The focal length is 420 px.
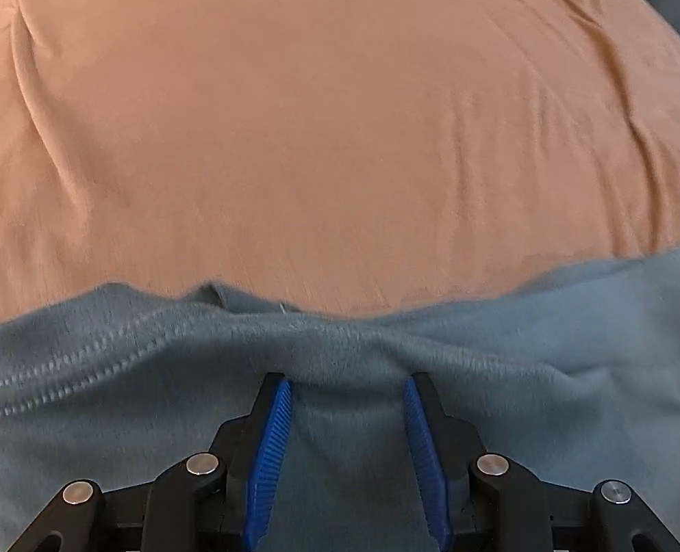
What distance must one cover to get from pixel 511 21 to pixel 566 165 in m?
0.144

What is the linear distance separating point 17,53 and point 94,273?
0.165 m

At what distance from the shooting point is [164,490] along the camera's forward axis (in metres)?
0.064

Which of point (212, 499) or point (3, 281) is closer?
point (212, 499)

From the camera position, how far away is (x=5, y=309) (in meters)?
0.113

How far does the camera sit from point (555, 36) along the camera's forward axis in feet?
0.852

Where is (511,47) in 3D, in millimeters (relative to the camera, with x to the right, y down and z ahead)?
(113, -150, 232)

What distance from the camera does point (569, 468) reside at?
114 millimetres

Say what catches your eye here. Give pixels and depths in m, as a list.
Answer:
- rust-brown blanket (285,87): 0.172 m

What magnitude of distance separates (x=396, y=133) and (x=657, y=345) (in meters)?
0.141

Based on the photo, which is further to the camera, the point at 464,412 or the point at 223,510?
the point at 464,412

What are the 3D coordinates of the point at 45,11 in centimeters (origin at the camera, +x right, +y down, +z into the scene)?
(-18.2, -16.3, 17.4)

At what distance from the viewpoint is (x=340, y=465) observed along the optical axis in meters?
0.107

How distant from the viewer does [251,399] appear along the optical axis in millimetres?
107

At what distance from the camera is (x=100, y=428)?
0.096 metres

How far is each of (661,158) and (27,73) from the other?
15.25 inches

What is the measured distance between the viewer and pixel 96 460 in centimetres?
9.3

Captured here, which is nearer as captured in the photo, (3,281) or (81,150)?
(3,281)
